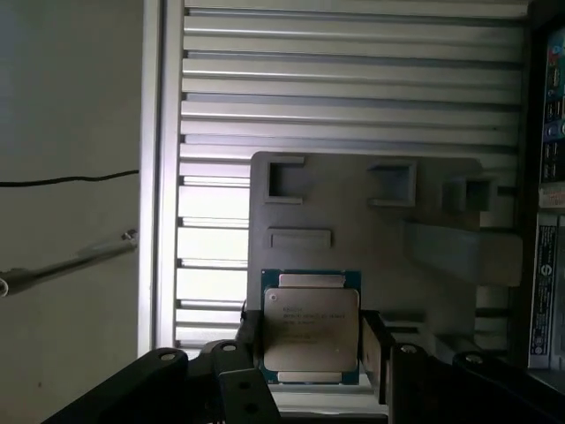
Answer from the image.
Q: Find the depth of the grey plastic fixture plate at (x=372, y=230).
A: About 32.6 centimetres.
Q: Tell me if the spot at pixel (x=4, y=377) is nearer to the camera than 60 centimetres. Reply YES or NO.
A: NO.
Q: Find the distance between the cpu at (x=312, y=329) and the spot at pixel (x=4, y=377).
A: About 150.6 centimetres.
Q: Could you estimate how far the cpu at (x=312, y=329) is from the camera?
A: About 15.6 centimetres.
Q: depth from camera for the spot at pixel (x=477, y=153)
A: About 33.0 centimetres.
Q: Checking: how far is the spot at pixel (x=2, y=69) from my camera right now?
A: About 114.8 centimetres.
Q: Could you estimate how far the spot at pixel (x=548, y=174) is from the camera?
A: About 30.2 centimetres.
Q: How far does the spot at pixel (x=288, y=109) lie from the point of view of this shot?
A: About 32.9 centimetres.
